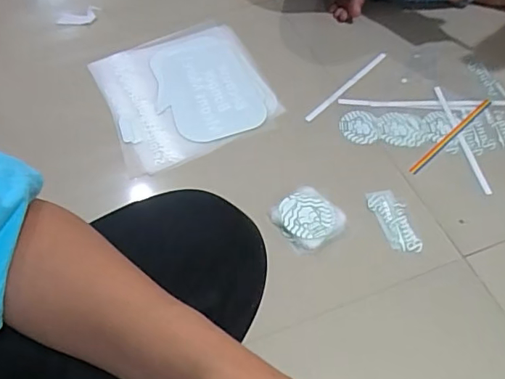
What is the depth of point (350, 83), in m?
0.86
